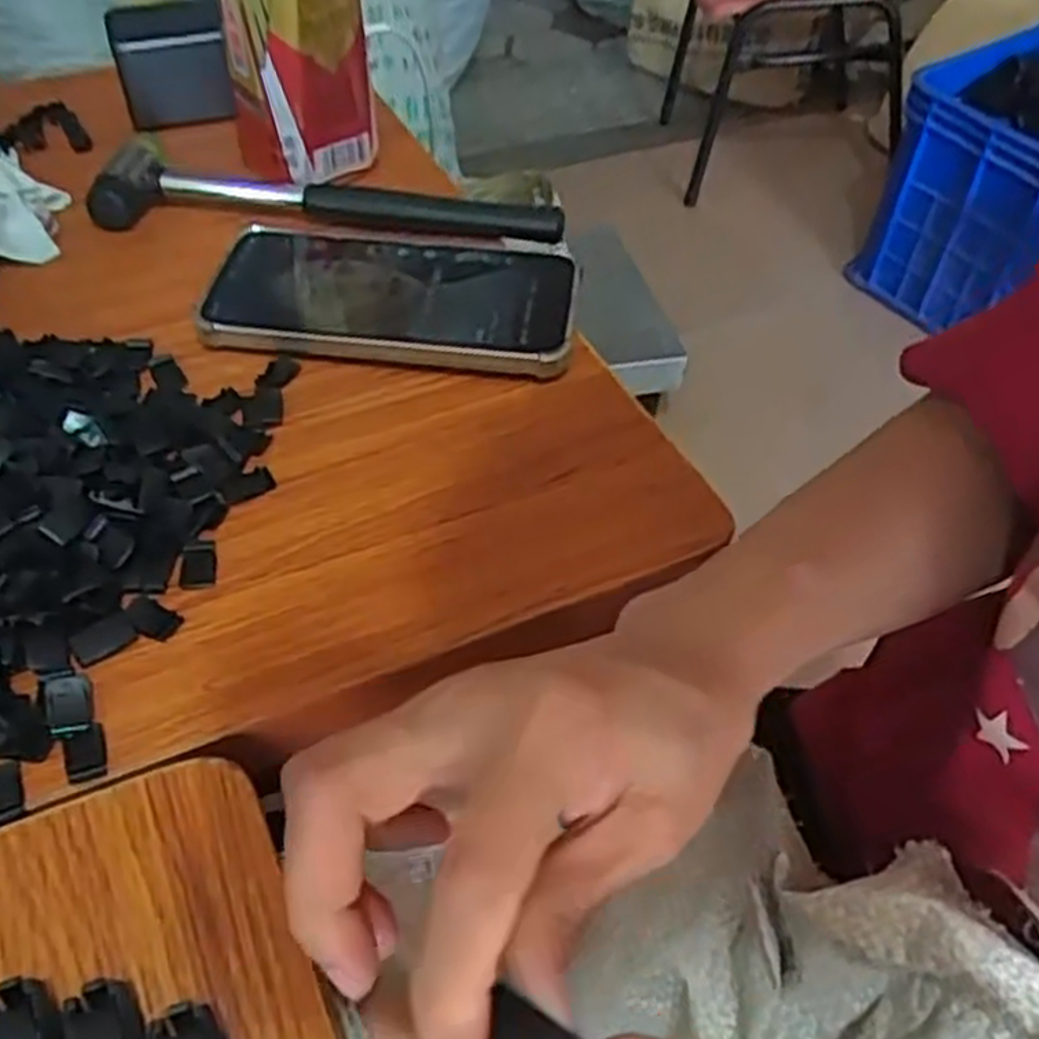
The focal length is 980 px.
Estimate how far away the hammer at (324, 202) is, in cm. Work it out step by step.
Edges: (85, 196), (561, 209)
True size parallel to the image plane: about 25.0 cm
Apparent size = sqrt((561 - 85)^2 + (209 - 196)^2) = 476 px
Distance from the camera = focal length * true size / apparent size = 980 * 25.0 / 476 = 51.5 cm
